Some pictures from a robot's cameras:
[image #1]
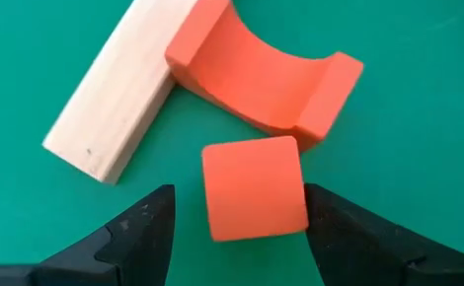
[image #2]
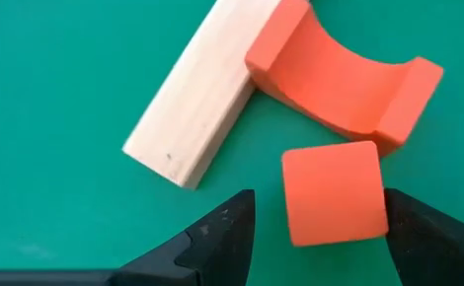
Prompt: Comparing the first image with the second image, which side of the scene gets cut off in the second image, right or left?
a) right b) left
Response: a

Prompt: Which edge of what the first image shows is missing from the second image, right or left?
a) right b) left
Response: a

